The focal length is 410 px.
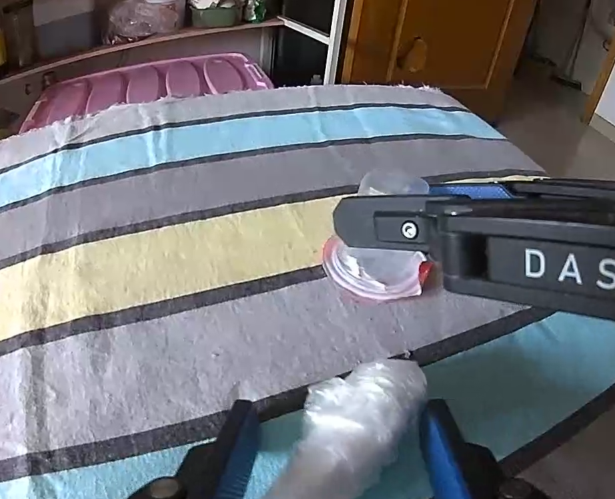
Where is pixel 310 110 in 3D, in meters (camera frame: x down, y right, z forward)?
(-0.103, 0.001, 0.289)

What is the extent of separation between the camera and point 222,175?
0.717 ft

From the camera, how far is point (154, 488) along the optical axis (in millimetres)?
72

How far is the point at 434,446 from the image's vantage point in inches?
3.67

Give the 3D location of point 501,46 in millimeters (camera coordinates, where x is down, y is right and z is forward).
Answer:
(-783, 692, 1269)

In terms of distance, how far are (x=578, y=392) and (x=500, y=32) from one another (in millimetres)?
1501

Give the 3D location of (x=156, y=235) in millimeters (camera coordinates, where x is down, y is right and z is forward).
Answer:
(-8, -69, 180)

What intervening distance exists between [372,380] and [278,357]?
38 millimetres

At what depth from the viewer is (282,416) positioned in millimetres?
123

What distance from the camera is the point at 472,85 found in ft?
4.409

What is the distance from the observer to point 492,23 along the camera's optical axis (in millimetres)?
1179

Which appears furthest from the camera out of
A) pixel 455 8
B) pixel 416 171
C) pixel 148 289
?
pixel 455 8

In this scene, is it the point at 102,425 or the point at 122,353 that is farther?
the point at 122,353

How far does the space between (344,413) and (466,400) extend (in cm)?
5.3

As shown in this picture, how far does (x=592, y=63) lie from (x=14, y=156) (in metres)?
3.942

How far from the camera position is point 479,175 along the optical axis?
0.247m

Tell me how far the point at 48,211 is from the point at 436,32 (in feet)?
4.144

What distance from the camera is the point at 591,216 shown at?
64 millimetres

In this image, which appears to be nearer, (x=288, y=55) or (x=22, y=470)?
(x=22, y=470)

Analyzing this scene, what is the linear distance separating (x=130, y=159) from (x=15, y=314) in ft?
0.388

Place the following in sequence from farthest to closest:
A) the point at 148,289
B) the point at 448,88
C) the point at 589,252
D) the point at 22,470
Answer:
the point at 448,88
the point at 148,289
the point at 22,470
the point at 589,252

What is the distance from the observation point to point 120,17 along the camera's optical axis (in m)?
0.842

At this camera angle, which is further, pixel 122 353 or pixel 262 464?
pixel 122 353
